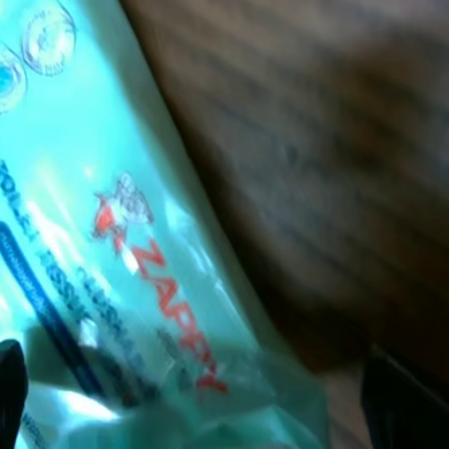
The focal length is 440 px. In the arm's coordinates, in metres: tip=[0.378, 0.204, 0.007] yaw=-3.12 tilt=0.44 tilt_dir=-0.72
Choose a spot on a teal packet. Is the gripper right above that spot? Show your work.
Teal packet: at (90, 269)
Going straight down, the gripper lands at: (191, 365)
Offset right in the picture ~ -0.019 m
Offset up in the picture ~ 0.022 m
Picture right, in the arm's axes = (cos(yaw), sin(yaw)) = (cos(-3.12), sin(-3.12)) = (-1.000, -0.022)
Picture up, in the arm's axes = (-sin(yaw), cos(yaw)) = (0.022, -1.000)
Move = offset right * picture right + offset up * picture up = -0.019 * (-1.000, -0.022) + 0.022 * (0.022, -1.000) = (0.019, -0.022) m
Goal = tip + move = (0.378, 0.204) + (0.019, -0.022) = (0.397, 0.182) m
Length of the move = sqrt(0.019**2 + (-0.022)**2) = 0.029 m
Lined up (within 0.02 m)? 0.029 >= 0.02, so no
